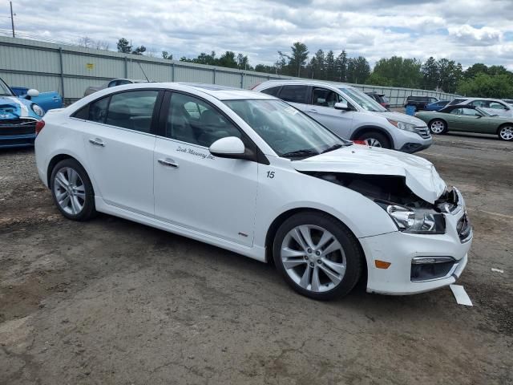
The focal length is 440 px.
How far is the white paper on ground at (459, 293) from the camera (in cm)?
386.1
